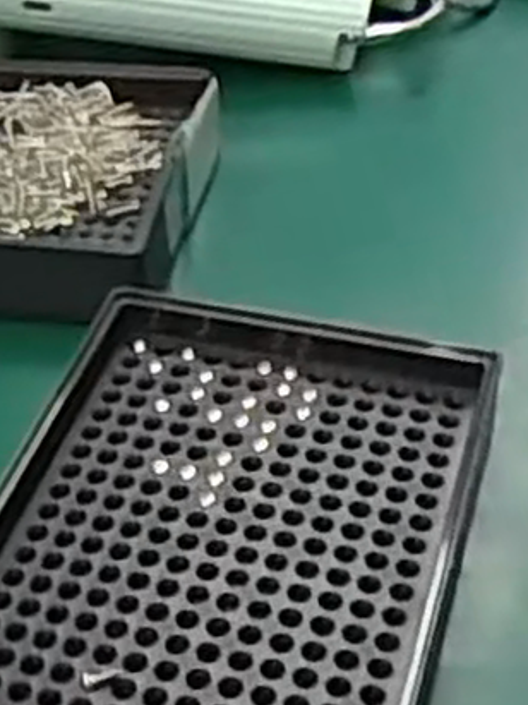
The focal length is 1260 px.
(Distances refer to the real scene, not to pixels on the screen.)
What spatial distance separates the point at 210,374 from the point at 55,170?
0.300 feet

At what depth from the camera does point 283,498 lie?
0.26 meters

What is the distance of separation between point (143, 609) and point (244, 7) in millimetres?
225

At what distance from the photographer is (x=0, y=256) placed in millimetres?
313

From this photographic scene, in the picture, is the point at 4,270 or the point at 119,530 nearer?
the point at 119,530

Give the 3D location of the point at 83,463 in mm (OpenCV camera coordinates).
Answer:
(-39, 24, 267)

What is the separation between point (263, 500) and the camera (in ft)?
0.85

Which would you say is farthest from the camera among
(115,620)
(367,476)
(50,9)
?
(50,9)

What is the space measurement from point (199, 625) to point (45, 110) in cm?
19.2

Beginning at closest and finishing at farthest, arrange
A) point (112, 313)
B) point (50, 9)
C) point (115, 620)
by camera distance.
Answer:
point (115, 620), point (112, 313), point (50, 9)

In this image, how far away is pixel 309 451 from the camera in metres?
0.27

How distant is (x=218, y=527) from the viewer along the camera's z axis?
0.830ft

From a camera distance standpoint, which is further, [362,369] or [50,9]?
[50,9]

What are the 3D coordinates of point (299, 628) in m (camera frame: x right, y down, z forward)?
(0.007, 0.052, 0.234)

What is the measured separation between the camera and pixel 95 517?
0.839ft

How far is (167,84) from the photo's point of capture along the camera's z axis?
14.75 inches

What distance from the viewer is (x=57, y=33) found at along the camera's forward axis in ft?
1.34

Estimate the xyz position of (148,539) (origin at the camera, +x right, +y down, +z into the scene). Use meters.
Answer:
(-0.023, 0.038, 0.251)

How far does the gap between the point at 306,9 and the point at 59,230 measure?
118 millimetres

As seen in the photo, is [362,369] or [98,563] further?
[362,369]

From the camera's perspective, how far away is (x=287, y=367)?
29.0 cm
